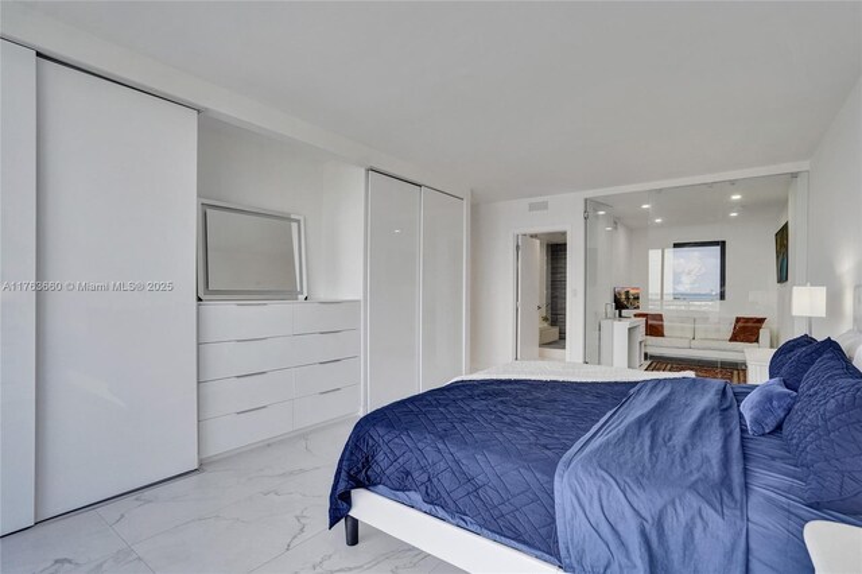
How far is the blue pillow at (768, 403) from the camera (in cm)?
172.9
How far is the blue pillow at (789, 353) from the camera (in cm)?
249.6
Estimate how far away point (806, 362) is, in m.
2.08
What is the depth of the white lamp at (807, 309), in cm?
295.7
